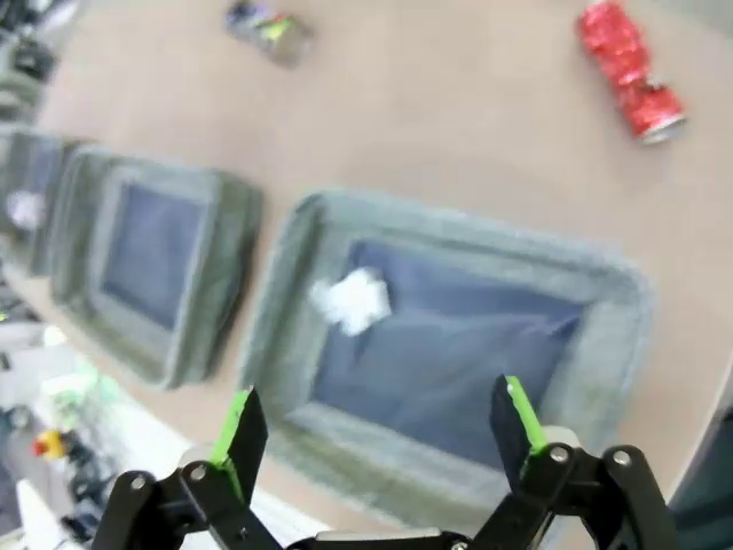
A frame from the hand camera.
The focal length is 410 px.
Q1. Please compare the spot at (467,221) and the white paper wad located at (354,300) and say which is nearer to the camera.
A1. spot at (467,221)

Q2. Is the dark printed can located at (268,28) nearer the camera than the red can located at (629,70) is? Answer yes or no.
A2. No

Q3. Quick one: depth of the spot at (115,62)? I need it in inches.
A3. 21.8

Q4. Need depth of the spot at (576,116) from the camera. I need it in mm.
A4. 308

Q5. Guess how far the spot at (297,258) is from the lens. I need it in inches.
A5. 13.9

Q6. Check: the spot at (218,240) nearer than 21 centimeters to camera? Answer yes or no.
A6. No

